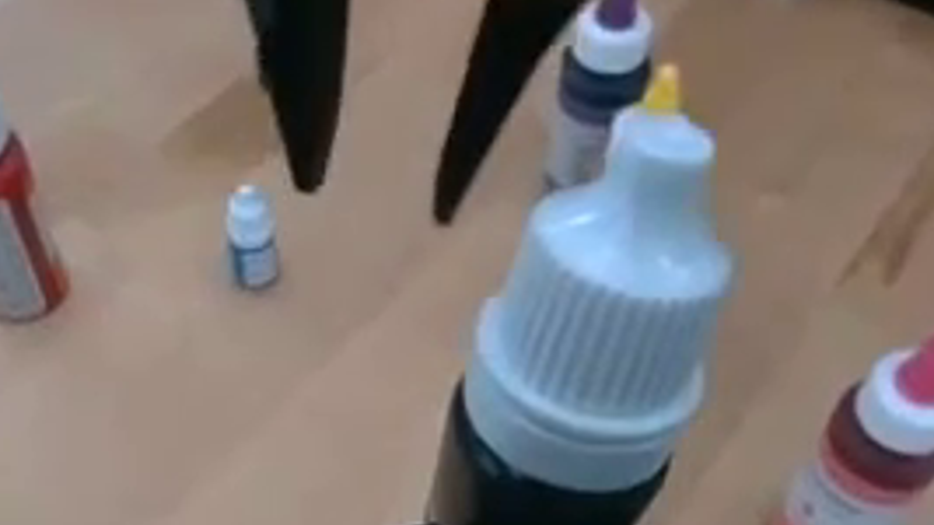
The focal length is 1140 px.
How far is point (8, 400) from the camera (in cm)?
43.5
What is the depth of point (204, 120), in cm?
52.6
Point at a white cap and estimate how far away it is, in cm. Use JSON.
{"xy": [582, 369], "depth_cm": 8.1}
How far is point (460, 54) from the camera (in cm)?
55.2
